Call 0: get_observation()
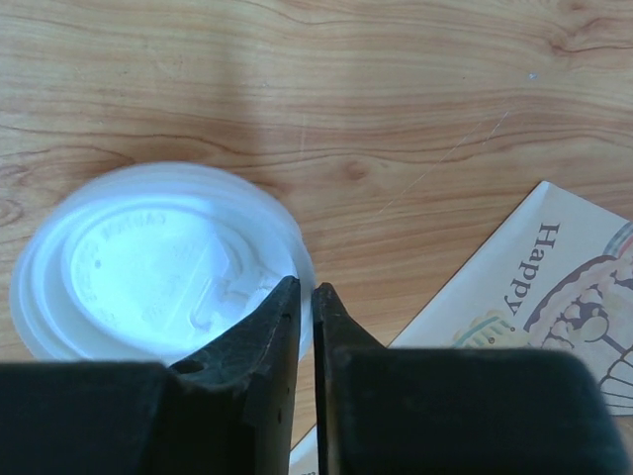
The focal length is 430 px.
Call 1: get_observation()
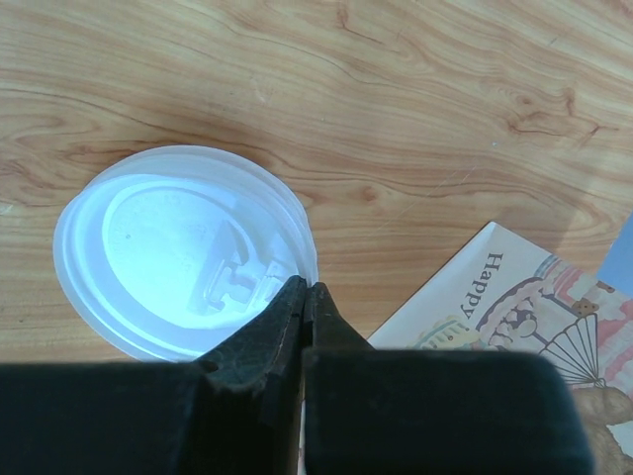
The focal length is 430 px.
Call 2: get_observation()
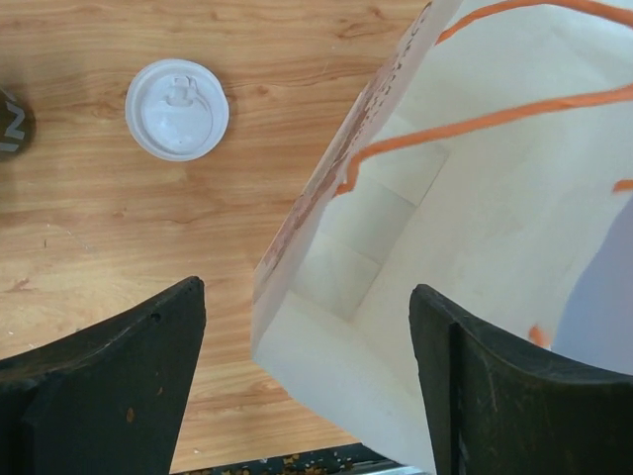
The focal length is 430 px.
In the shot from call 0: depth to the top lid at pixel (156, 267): 6 inches
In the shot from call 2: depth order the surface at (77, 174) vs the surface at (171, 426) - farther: the surface at (77, 174)
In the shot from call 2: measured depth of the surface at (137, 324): 4 inches
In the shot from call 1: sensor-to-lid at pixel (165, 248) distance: 6 inches
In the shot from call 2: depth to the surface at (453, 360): 4 inches
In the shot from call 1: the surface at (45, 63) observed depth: 5 inches
